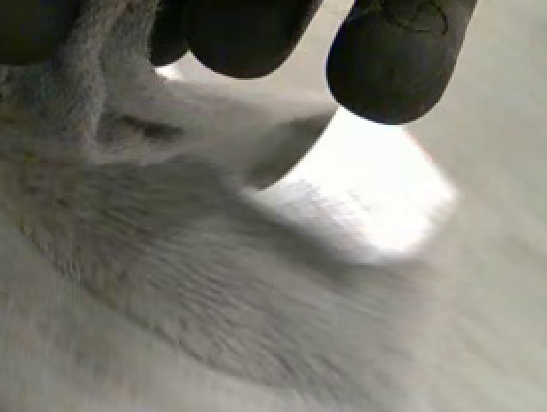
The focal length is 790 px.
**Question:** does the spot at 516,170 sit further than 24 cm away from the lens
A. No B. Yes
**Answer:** B.

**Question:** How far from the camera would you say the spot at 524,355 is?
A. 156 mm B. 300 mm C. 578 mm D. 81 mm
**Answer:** C.

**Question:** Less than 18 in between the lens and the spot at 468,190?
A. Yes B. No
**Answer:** B.

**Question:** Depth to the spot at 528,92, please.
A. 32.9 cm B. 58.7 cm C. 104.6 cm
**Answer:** B.

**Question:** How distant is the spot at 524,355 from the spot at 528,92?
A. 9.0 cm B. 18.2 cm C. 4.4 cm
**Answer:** B.

